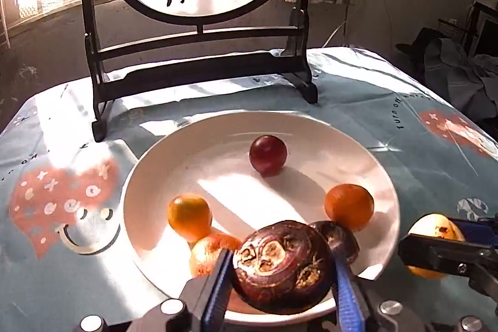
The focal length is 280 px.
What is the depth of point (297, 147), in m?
0.33
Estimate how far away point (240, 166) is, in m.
0.31
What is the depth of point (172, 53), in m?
0.88
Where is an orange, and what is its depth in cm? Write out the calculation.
Location: (188, 211)
Edge pixels: (172, 228), (208, 204)
Size in the image = √((208 − 172)² + (228 − 204)²) = 43 px
Physical size ≈ 3.5 cm
Depth = focal length × physical size / size in the image = 280 × 3.5 / 43 = 22.8 cm
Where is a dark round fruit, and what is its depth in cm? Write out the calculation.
Location: (337, 236)
Edge pixels: (323, 220), (356, 259)
Size in the image = √((356 − 323)² + (259 − 220)²) = 51 px
Physical size ≈ 4.2 cm
Depth = focal length × physical size / size in the image = 280 × 4.2 / 51 = 23.1 cm
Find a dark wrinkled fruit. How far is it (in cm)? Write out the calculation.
Location: (284, 263)
Edge pixels: (237, 284), (330, 253)
Size in the image = √((330 − 237)² + (284 − 253)²) = 98 px
Physical size ≈ 3.9 cm
Depth = focal length × physical size / size in the image = 280 × 3.9 / 98 = 11.1 cm
